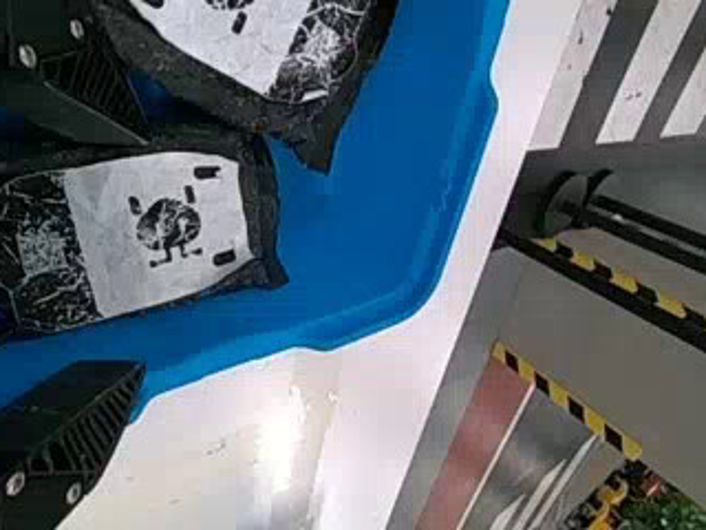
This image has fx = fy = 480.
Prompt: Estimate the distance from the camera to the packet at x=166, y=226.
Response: about 18.2 cm

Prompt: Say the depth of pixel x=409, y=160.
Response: about 23.8 cm

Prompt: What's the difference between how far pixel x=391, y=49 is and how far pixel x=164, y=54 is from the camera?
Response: about 7.4 cm

